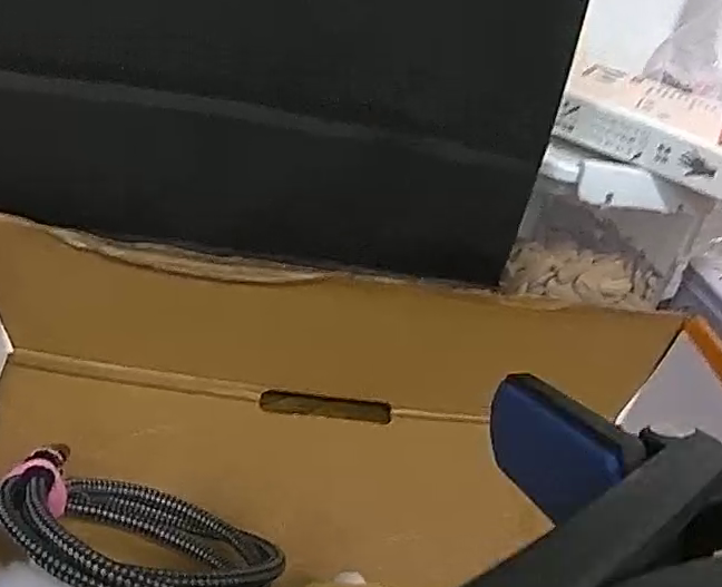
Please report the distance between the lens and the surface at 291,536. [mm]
about 300 millimetres
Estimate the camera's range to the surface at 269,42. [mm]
about 293 millimetres
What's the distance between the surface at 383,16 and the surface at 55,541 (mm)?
about 211 millimetres
